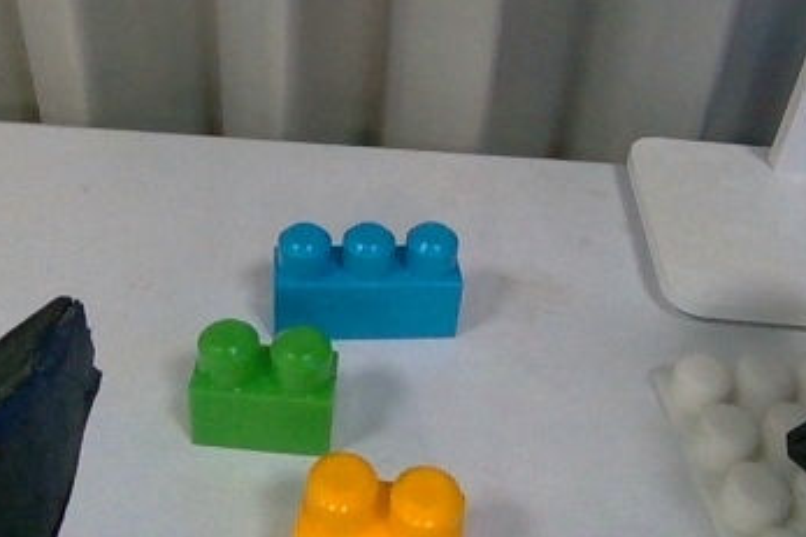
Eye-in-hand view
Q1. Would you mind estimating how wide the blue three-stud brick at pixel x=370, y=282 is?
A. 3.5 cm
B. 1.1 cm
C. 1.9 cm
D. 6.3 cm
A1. D

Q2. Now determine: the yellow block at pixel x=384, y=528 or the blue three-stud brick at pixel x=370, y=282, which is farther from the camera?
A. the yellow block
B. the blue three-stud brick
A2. B

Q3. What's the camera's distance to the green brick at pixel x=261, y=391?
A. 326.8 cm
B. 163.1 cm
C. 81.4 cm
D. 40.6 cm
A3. D

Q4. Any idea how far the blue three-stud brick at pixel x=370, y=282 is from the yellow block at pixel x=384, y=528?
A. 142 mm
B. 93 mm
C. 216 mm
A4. A

